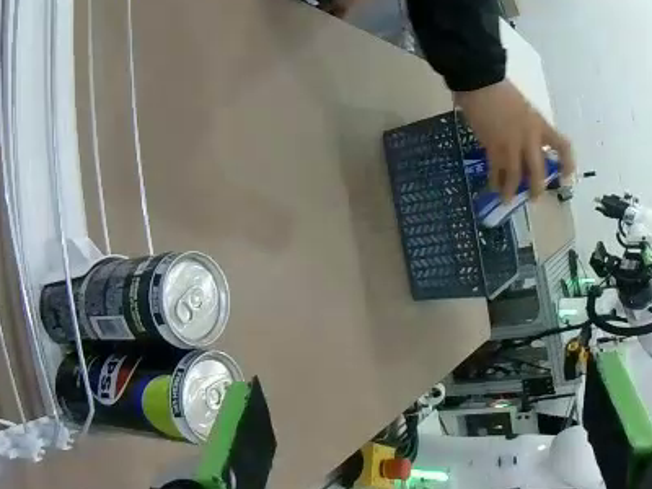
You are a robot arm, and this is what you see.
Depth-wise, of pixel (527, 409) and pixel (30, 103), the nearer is pixel (30, 103).
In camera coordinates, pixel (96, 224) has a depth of 450 millimeters.
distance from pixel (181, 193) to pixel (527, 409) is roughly 2833 millimeters
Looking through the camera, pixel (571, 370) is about 2755 millimeters away.
